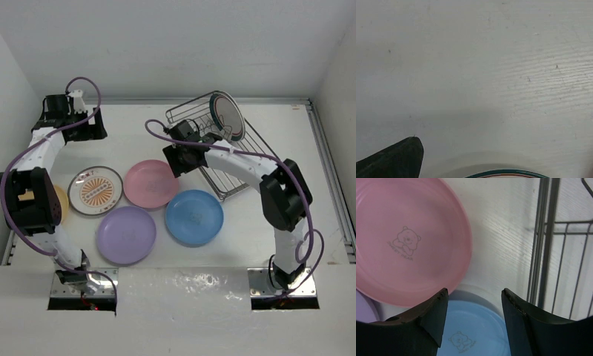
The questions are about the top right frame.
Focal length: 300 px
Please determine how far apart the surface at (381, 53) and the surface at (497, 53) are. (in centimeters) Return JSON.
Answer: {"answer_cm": 10.1}
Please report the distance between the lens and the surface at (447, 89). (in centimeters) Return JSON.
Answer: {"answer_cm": 28.1}
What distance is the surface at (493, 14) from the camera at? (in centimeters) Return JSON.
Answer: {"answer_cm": 28.1}
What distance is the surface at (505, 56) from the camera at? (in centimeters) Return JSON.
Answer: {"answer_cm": 28.2}
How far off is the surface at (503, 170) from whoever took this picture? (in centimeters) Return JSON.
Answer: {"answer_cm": 26.9}
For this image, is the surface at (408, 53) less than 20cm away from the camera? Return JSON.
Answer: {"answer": false}
